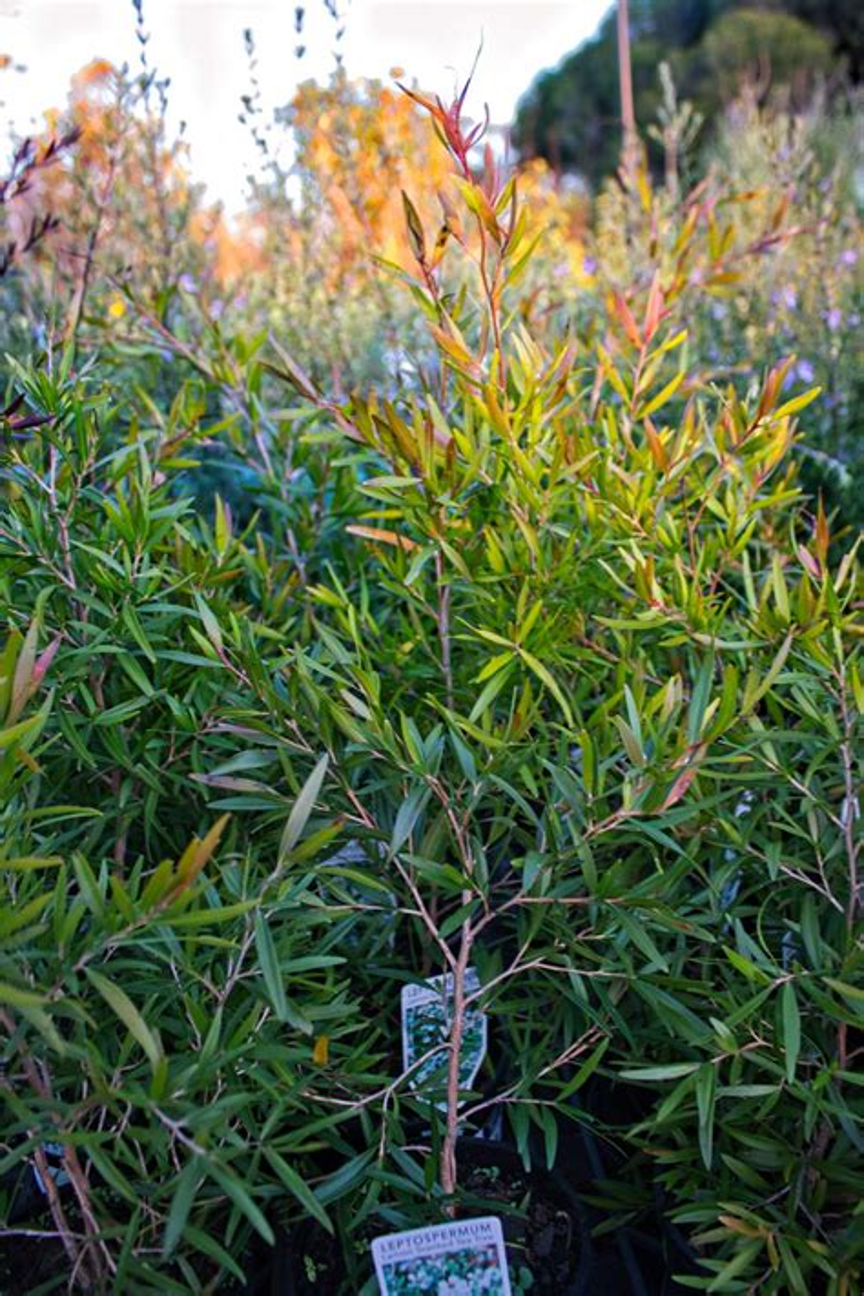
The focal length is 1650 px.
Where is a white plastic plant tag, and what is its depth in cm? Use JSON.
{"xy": [438, 1032], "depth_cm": 129.9}
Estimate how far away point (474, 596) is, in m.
1.301
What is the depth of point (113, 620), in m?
1.227
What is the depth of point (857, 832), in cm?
117.1
